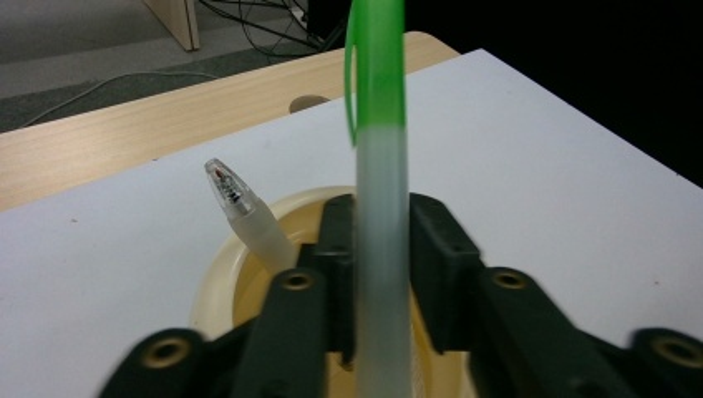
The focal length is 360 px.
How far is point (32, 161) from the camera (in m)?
0.257
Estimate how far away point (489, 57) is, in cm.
43.4
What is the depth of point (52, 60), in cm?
130.8
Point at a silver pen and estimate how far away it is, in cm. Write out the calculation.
Position in the image: (254, 226)
Edges: (231, 227), (265, 204)
Apparent size = √((265 − 231)² + (227 − 204)²) = 41 px
Physical size ≈ 1.1 cm
Distance = focal length × physical size ÷ apparent size = 360 × 1.1 ÷ 41 = 9.7 cm
